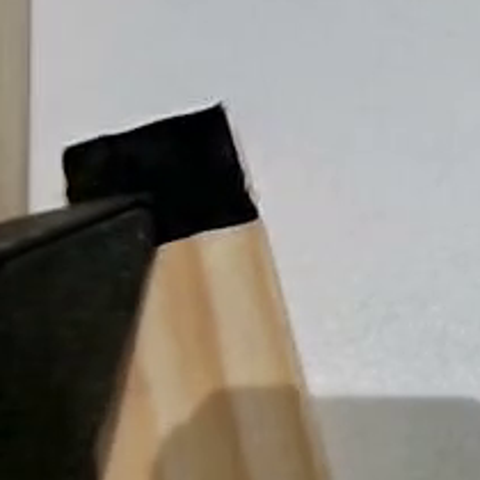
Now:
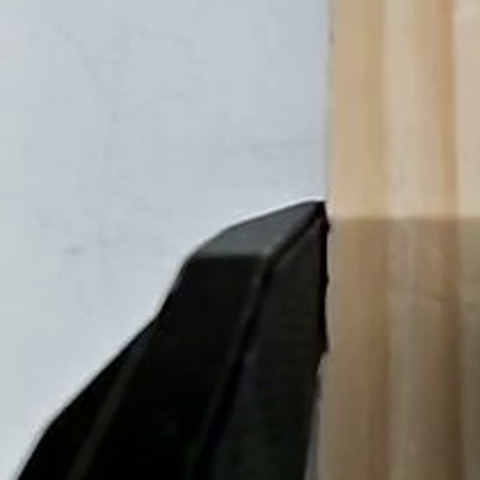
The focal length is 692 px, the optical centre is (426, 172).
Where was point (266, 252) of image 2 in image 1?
on the gripper
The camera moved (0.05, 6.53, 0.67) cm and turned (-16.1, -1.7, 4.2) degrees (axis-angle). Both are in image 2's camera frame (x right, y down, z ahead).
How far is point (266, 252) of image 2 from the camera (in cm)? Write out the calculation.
Same point in image 1: it moves with the camera, so can't triangulate
Depth by eye ≈ 7.7 cm
